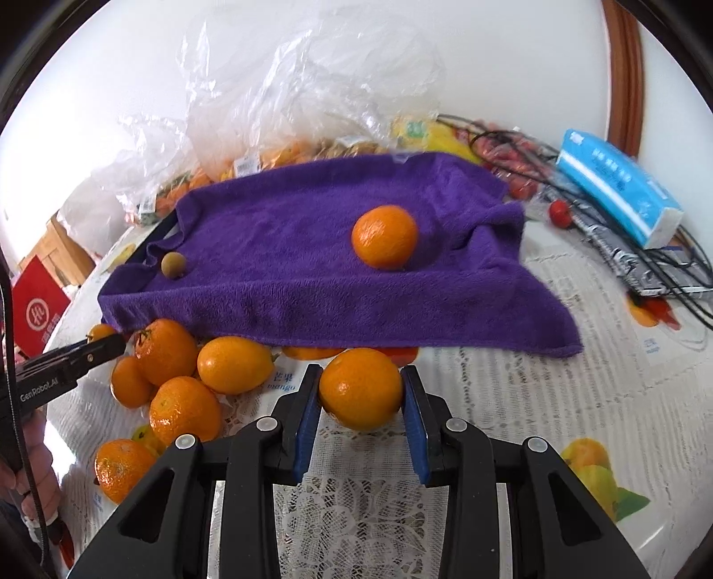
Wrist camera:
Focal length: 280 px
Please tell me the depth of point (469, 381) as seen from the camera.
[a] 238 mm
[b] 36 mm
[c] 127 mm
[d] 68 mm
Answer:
[c] 127 mm
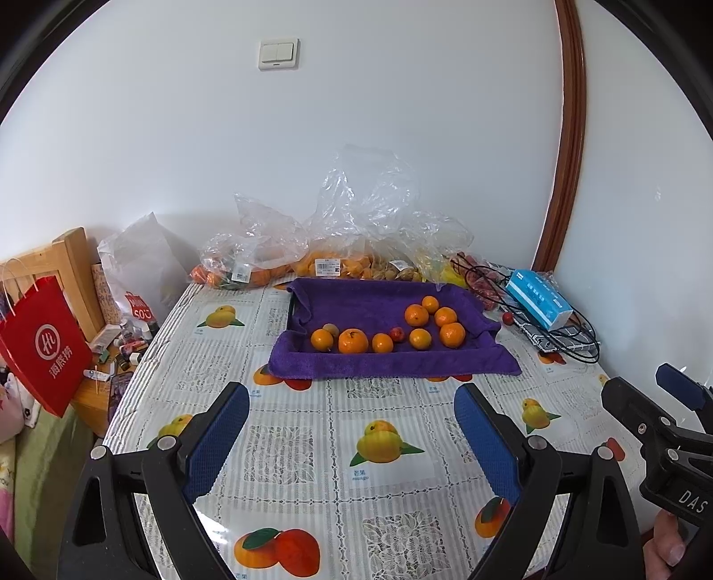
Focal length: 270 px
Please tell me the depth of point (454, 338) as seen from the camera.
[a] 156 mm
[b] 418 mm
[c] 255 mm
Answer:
[b] 418 mm
